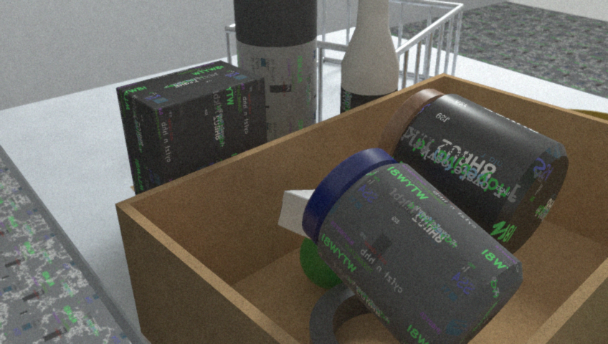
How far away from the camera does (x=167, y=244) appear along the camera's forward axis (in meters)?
0.343

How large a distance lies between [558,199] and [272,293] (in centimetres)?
29.5

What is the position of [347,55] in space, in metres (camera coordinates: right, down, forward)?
(0.044, -0.117, 0.566)

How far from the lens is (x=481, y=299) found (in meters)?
0.262

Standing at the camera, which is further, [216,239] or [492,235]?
[216,239]

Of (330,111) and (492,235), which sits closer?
(492,235)

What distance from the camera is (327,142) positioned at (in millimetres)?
504

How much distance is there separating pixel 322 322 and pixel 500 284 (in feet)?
0.577

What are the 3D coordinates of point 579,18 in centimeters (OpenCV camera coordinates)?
(229.8, -127.6, 468.9)

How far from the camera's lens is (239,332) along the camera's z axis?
303 millimetres

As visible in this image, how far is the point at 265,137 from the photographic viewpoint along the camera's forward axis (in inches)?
18.85

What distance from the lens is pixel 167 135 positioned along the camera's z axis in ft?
1.348

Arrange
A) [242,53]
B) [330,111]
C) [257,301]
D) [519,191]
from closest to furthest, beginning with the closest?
[519,191], [257,301], [242,53], [330,111]

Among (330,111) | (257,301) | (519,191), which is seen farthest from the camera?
(330,111)

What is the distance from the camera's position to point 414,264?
0.901ft

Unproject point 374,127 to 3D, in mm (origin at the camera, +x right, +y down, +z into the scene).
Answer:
(68, -43, 545)

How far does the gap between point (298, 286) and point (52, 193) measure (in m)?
0.317

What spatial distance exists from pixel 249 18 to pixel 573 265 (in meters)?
0.386

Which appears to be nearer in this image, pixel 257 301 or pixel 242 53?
pixel 257 301

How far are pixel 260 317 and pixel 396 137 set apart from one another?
0.168 metres

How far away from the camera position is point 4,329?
1.652 m

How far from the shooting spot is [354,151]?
1.761 feet

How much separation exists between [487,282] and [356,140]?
0.284 metres
